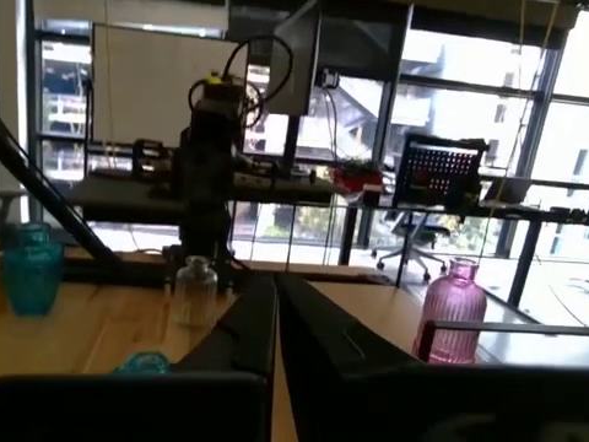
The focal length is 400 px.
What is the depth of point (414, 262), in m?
3.685
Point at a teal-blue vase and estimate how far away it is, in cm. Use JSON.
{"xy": [32, 258], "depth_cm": 54.2}
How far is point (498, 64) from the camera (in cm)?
357.9
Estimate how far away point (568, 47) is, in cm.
354.9
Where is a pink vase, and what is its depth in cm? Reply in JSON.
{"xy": [455, 301], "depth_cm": 42.5}
